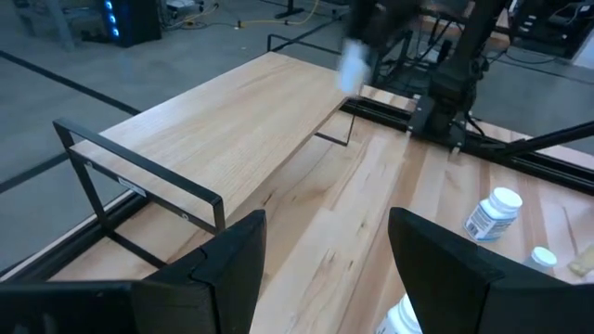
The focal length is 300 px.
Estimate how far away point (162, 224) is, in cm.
43.1
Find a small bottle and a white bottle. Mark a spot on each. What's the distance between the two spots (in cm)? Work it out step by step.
Small bottle: at (541, 261), depth ≈ 38.3 cm
White bottle: at (494, 214), depth ≈ 43.8 cm
Offset across the image ≈ 5.8 cm
Depth offset = 43.8 - 38.3 = 5.5 cm
Total distance = sqrt(offset across the image^2 + depth offset^2) = sqrt(5.8^2 + 5.5^2) = 8.0 cm
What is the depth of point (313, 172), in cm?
56.1
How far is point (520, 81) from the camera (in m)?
3.513
